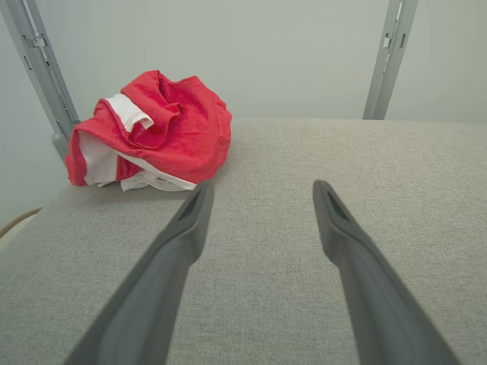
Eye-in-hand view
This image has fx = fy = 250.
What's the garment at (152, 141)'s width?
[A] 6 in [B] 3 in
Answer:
[A]
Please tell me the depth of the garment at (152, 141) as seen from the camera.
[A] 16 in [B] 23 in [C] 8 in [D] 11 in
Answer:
[D]
